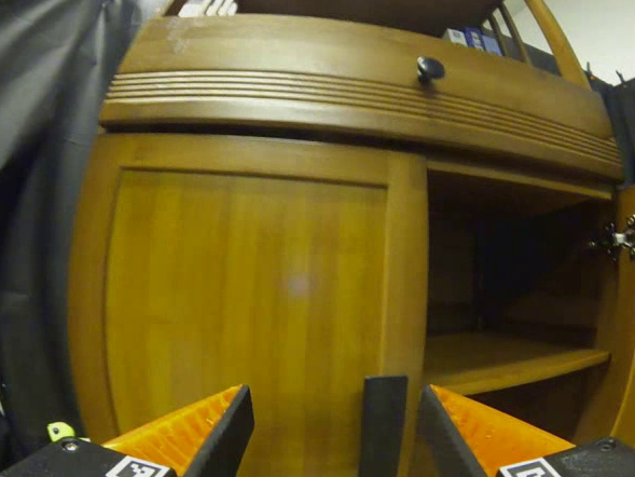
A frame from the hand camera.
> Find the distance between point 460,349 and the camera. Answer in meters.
0.418 m from the camera.
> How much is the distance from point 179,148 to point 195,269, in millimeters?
Best guess: 98 mm.
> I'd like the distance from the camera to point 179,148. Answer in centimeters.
22.6 cm, roughly.
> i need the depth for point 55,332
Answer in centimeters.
Somewhere near 51.9 cm.
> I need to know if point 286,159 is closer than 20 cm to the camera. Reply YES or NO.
NO
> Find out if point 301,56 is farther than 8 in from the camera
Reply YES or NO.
YES
